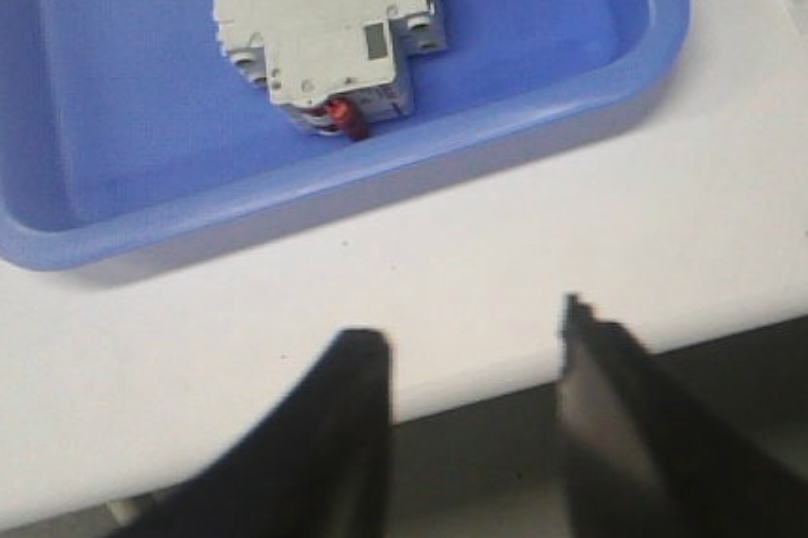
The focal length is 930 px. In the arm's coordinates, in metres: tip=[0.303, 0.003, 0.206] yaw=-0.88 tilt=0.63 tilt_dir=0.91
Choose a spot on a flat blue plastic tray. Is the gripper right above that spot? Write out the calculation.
Flat blue plastic tray: at (97, 25)
Where the gripper would land: (551, 430)
Gap right in the image: about -0.177 m
Gap up in the image: about 0.147 m
Image right, in the arm's axes = (cos(yaw), sin(yaw)) = (cos(-0.88), sin(-0.88)) = (0.637, -0.771)
Image up, in the arm's axes = (-sin(yaw), cos(yaw)) = (0.771, 0.637)
Move = gap right * image right + gap up * image up = -0.177 * (0.637, -0.771) + 0.147 * (0.771, 0.637) = (0.001, 0.230) m
Target = tip + move = (0.303, 0.003) + (0.001, 0.230) = (0.304, 0.233) m
Length of the move = sqrt(0.001^2 + 0.230^2) = 0.230 m
Lined up (within 0.02 m)? 0.230 >= 0.02, so no
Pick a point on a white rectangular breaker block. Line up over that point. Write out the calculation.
White rectangular breaker block: at (325, 25)
Where the gripper would land: (551, 430)
Gap right in the image: about -0.075 m
Gap up in the image: about 0.129 m
Image right, in the arm's axes = (cos(yaw), sin(yaw)) = (cos(-0.88), sin(-0.88)) = (0.637, -0.771)
Image up, in the arm's axes = (-sin(yaw), cos(yaw)) = (0.771, 0.637)
Move = gap right * image right + gap up * image up = -0.075 * (0.637, -0.771) + 0.129 * (0.771, 0.637) = (0.052, 0.140) m
Target = tip + move = (0.303, 0.003) + (0.052, 0.140) = (0.355, 0.143) m
Length of the move = sqrt(0.052^2 + 0.140^2) = 0.149 m
Lined up already (within 0.02 m)? 0.149 >= 0.02, so no
